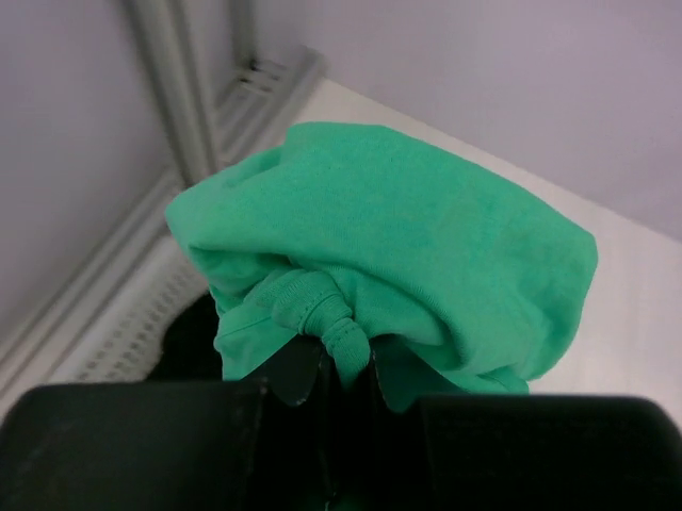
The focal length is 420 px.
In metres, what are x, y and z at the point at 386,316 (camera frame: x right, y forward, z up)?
(0.009, 0.097, -0.014)

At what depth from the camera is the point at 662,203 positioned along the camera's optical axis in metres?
0.59

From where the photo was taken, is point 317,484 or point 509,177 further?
point 509,177

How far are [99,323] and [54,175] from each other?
0.17 m

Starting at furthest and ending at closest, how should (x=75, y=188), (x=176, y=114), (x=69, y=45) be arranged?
(x=75, y=188)
(x=69, y=45)
(x=176, y=114)

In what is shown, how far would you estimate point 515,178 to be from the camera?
636 millimetres

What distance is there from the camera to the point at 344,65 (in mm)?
624

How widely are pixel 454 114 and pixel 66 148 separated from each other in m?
0.50

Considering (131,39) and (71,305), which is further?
(71,305)

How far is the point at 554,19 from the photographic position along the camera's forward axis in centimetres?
45.5

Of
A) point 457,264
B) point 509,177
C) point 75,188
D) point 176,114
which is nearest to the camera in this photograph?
point 457,264

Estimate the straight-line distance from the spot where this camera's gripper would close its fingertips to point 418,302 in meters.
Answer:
0.06

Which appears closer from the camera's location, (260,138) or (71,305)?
(71,305)

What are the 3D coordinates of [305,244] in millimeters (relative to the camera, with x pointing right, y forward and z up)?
(-9, 94, 3)

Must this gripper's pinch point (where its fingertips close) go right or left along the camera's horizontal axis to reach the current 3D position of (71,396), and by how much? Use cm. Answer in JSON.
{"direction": "left", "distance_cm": 2.4}

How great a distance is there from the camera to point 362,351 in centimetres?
9.0

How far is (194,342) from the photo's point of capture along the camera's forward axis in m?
0.38

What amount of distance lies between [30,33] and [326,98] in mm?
393

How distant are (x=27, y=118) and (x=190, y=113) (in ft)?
0.50

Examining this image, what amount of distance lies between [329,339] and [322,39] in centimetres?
61.1

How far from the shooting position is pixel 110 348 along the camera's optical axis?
363 mm

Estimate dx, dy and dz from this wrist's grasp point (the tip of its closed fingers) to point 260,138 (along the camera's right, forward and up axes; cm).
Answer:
(-11.7, 41.3, 17.8)

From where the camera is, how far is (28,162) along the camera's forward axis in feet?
1.24

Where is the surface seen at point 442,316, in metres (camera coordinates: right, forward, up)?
(0.022, 0.094, -0.014)

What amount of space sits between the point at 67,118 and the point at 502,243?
1.457 ft

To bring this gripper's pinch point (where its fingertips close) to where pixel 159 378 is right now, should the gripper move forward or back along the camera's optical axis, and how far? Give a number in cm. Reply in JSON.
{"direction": "forward", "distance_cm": 23.4}

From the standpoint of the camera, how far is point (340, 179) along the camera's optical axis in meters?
0.10
